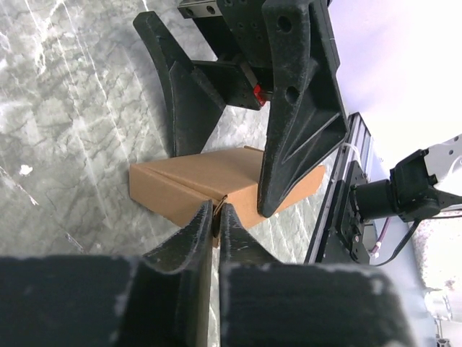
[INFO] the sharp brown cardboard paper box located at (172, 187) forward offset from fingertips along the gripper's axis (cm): 2.0
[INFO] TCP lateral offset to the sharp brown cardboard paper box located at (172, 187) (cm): 2.9 left
